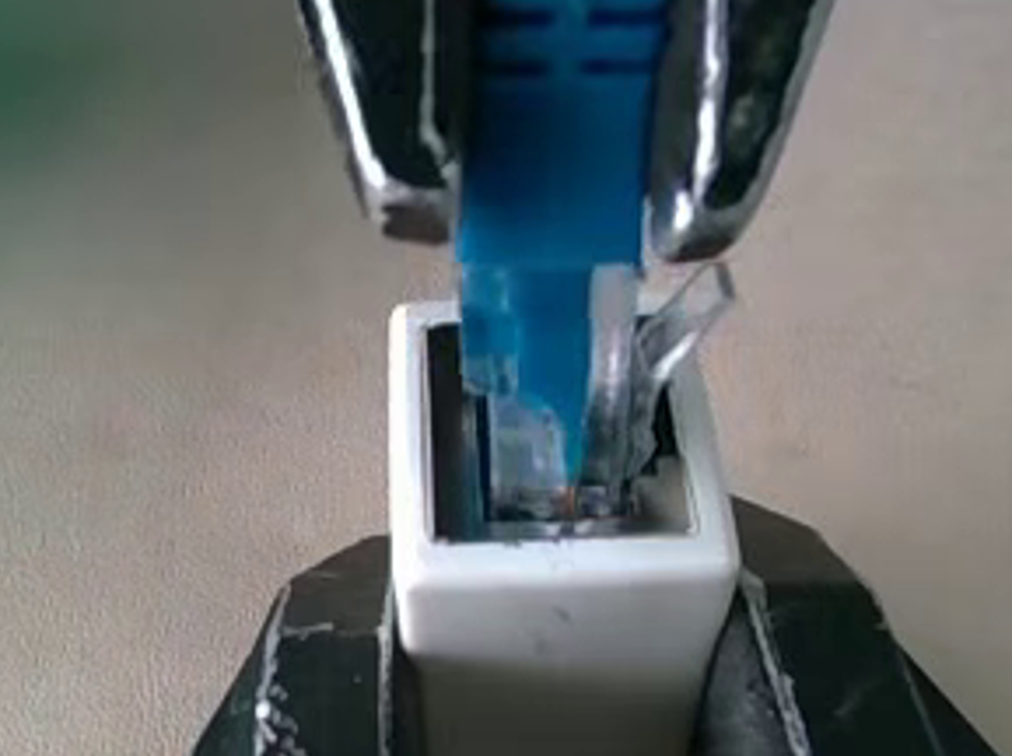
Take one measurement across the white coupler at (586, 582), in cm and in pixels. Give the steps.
Real size ≈ 1.8 cm
Opposite edges: (393, 582), (737, 582)
Size in the image = 737 - 393 = 344 px
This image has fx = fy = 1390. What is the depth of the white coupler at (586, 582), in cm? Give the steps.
Depth = focal length × real size / size in the image = 1390 × 1.8 / 344 = 7.3 cm
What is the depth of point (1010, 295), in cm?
12.0
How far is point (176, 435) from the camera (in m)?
0.118
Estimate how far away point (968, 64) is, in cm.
14.0
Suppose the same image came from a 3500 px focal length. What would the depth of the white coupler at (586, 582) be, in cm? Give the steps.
Depth = focal length × real size / size in the image = 3500 × 1.8 / 344 = 18.3 cm
